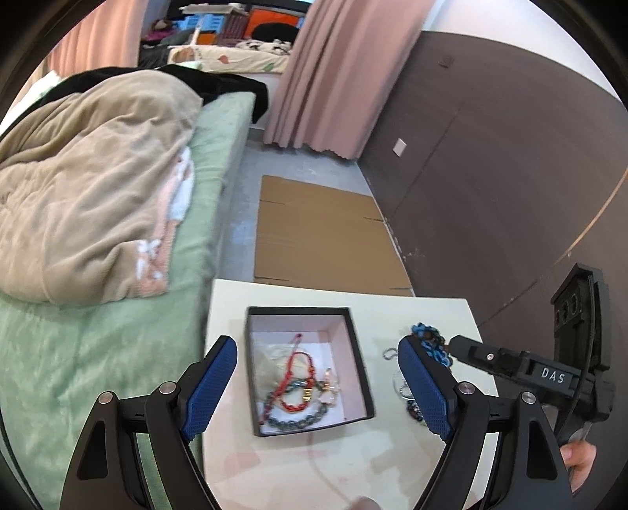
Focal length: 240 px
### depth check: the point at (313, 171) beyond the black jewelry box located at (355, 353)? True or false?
True.

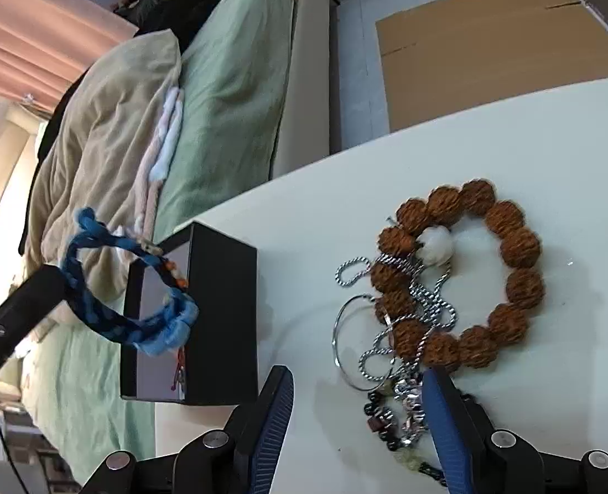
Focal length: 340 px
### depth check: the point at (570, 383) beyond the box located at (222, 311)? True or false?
False.

